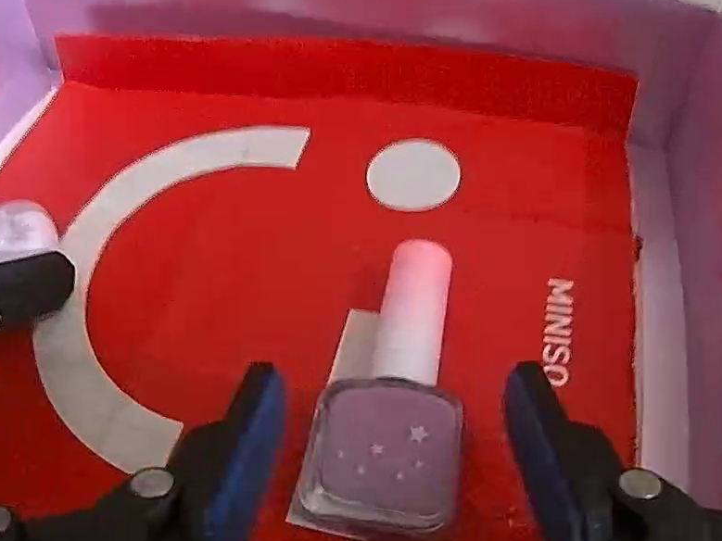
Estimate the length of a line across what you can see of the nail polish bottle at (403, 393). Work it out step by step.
Actual size ≈ 3.1 cm
Edges: (334, 375), (463, 410)
Apparent size = √((463 - 334)² + (410 - 375)²) = 134 px
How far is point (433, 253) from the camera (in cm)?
15.8
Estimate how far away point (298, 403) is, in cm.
14.7
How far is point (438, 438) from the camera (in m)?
0.118
